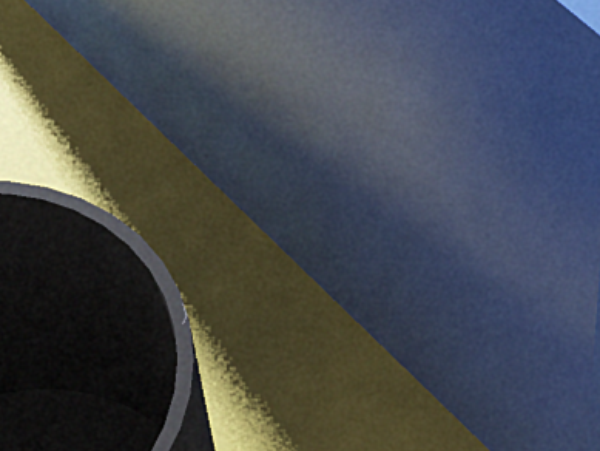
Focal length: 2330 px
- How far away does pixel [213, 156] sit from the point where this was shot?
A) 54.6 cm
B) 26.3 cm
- A)
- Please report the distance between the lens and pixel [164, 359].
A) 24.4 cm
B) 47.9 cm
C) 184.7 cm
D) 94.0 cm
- B)
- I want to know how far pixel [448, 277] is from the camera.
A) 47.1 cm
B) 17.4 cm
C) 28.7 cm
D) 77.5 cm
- A)
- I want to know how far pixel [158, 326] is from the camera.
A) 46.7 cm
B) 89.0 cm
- A)
